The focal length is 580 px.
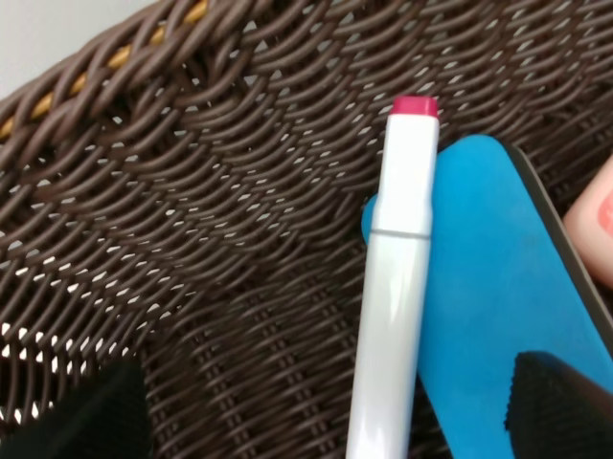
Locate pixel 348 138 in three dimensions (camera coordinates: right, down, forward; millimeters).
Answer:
(11, -27, 169)

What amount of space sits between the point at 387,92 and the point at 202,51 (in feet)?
0.18

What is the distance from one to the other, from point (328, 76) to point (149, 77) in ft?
0.15

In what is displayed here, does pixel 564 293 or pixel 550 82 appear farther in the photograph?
pixel 550 82

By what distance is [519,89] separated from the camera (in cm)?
17.8

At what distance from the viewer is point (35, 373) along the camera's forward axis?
0.17 m

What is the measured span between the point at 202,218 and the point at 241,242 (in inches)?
0.74

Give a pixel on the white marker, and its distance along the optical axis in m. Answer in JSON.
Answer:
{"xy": [397, 288], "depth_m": 0.148}

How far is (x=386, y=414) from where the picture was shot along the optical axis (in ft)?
0.47

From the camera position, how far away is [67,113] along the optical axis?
12.8 cm

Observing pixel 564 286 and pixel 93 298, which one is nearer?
pixel 564 286

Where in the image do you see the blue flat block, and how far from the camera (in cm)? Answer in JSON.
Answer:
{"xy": [488, 288], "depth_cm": 14.8}

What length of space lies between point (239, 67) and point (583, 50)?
10.8cm

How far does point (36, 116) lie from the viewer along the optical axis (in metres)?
0.13

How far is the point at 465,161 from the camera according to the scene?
15.3 cm

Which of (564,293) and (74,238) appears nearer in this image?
(564,293)

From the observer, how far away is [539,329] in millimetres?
141

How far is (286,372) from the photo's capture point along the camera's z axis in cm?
19.1

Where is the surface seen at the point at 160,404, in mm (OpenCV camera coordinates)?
(-51, 58, 197)
